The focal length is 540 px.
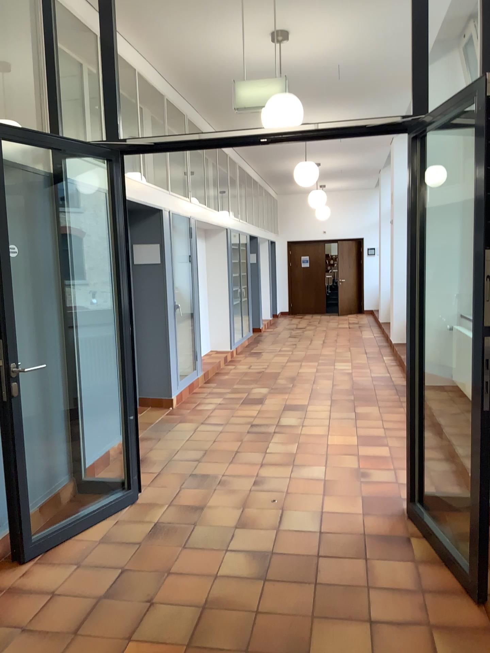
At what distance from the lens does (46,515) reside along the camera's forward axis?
3.31 metres

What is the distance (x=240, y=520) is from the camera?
128 inches

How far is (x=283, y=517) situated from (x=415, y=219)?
1918 millimetres

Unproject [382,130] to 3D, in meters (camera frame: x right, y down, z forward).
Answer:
(0.81, -1.10, 3.15)

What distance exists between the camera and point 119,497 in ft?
11.4

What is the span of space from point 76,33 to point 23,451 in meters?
3.25

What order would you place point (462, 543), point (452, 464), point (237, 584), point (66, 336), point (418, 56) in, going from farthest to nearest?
1. point (452, 464)
2. point (66, 336)
3. point (418, 56)
4. point (462, 543)
5. point (237, 584)

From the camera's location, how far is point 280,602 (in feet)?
8.12

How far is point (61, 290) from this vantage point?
11.9 feet

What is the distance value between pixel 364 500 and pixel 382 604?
105 cm

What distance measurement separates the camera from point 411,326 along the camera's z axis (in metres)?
3.20

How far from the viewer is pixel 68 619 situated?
2400mm

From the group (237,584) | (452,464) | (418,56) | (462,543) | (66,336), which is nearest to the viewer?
(237,584)

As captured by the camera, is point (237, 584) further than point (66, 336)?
No

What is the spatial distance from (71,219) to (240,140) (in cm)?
129

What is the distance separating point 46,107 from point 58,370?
5.62 ft

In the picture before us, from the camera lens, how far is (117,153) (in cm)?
344

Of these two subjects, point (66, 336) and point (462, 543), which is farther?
point (66, 336)

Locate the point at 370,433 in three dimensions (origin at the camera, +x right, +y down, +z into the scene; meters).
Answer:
(1.11, 1.00, 4.76)

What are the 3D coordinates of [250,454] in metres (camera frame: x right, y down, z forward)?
(0.05, 1.08, 4.36)

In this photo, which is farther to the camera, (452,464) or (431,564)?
(452,464)

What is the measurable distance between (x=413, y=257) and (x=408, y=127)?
73cm

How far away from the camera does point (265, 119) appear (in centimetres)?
331
